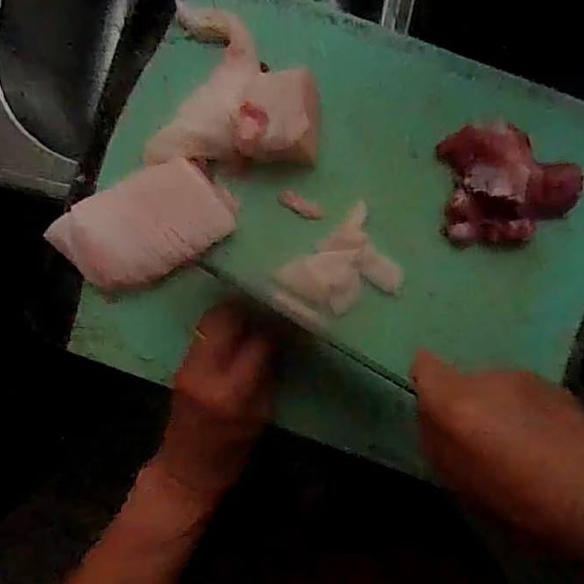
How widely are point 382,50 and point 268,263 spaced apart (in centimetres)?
17.1

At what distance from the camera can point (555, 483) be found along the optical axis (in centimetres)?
23.1

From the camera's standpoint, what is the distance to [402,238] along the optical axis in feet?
1.212

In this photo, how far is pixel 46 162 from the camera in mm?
419

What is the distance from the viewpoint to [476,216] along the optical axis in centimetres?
35.0

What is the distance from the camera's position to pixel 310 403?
0.376 m

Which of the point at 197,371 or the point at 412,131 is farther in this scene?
the point at 412,131

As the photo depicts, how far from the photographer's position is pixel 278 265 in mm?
363

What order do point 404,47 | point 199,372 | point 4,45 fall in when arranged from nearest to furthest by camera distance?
point 199,372
point 404,47
point 4,45

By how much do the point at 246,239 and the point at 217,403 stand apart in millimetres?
120

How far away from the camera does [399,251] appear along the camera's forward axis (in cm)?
37.0

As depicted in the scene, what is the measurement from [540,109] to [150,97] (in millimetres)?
278

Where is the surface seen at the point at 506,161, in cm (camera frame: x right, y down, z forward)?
(14.2, -8.7, 33.1)

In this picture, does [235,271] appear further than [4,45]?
No

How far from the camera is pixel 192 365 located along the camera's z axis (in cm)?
32.5

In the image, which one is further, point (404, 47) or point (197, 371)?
point (404, 47)

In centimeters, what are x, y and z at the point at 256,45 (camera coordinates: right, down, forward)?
(-2.6, -17.6, 35.4)

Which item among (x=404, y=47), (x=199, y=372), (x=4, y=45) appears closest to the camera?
(x=199, y=372)

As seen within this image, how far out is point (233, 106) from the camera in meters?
0.341

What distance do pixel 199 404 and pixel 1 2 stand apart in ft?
1.193

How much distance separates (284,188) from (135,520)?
0.794 feet

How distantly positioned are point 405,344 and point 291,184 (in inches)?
5.68

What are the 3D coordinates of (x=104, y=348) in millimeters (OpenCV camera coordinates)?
(-140, 42, 369)
